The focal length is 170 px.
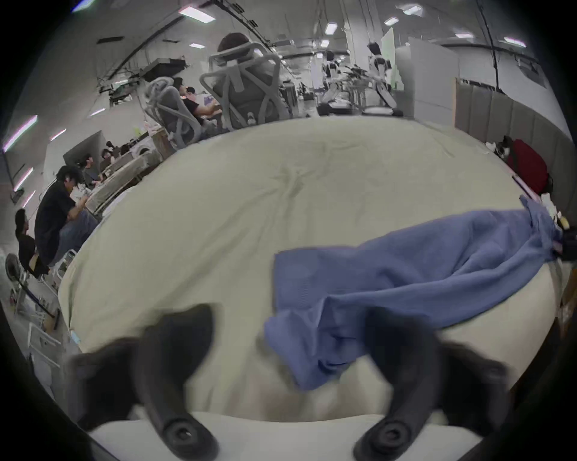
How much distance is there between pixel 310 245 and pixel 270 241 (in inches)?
1.80

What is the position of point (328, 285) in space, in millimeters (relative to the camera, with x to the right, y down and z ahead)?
(30, 42, 125)

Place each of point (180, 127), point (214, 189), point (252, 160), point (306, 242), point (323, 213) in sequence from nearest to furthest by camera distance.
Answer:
point (306, 242) → point (323, 213) → point (214, 189) → point (252, 160) → point (180, 127)

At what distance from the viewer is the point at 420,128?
545mm

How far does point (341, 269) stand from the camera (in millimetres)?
131

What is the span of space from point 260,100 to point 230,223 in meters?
1.091

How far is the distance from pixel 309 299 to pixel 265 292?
0.049 metres

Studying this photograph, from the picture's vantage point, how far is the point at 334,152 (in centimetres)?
36.7

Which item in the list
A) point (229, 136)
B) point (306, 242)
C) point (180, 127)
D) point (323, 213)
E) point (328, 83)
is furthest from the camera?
point (328, 83)

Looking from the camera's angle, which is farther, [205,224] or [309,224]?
[205,224]

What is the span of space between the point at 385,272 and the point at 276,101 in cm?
125.8

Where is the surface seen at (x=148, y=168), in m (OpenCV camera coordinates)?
(-1.540, -0.684, 1.382)

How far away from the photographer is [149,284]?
0.573 ft

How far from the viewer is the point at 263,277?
0.535ft

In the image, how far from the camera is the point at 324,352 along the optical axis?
0.291 feet

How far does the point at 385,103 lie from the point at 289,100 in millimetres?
2131

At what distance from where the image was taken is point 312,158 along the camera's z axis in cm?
35.5

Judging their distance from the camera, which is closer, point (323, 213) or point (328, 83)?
point (323, 213)

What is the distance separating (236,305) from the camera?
0.145 m

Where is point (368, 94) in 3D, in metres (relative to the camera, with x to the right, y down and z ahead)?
(1.541, -2.662, 2.383)

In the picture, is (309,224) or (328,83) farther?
(328,83)

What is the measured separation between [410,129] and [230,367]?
88.1 centimetres

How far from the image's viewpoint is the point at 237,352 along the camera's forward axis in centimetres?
11.3
